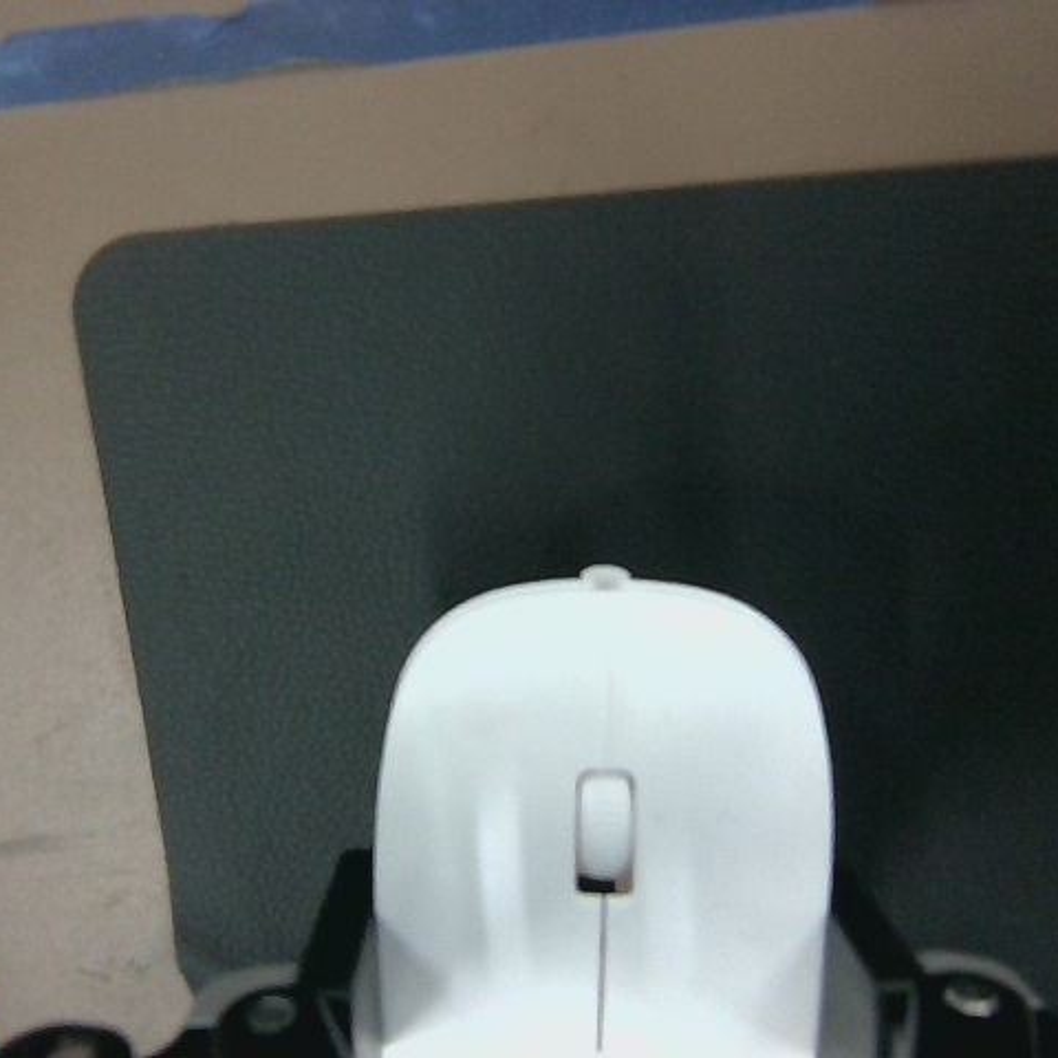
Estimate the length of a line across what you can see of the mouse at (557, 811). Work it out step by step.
Real span ≈ 5.9 cm
Opposite edges: (378, 811), (832, 811)
Span in the image = 832 - 378 = 454 px
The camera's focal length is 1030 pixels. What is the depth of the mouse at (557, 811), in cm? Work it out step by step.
Depth = focal length · real span / span in the image = 1030 · 5.9 / 454 = 13.4 cm
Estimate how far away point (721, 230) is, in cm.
14.6
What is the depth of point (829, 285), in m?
0.147
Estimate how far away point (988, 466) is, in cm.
15.1
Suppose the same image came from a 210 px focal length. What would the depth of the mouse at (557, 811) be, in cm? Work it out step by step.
Depth = focal length · real span / span in the image = 210 · 5.9 / 454 = 2.7 cm
